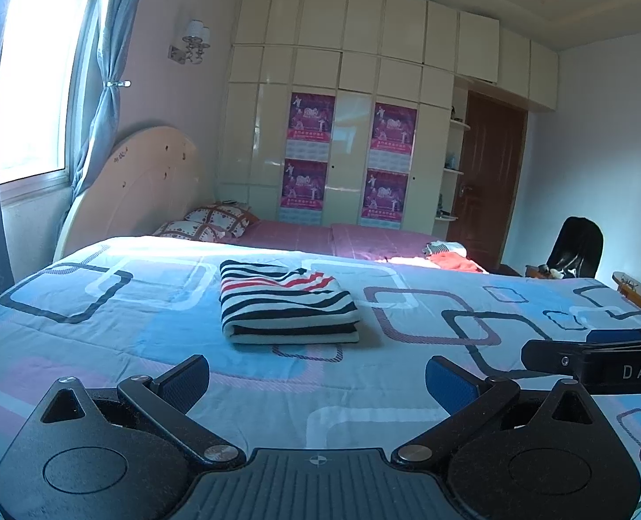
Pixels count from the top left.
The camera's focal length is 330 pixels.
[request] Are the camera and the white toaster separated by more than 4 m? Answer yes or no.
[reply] No white toaster in view.
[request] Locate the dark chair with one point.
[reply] (576,248)
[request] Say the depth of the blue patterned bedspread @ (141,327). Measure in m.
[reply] Approximately 0.6 m.
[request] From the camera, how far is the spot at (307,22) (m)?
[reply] Approximately 2.5 m.
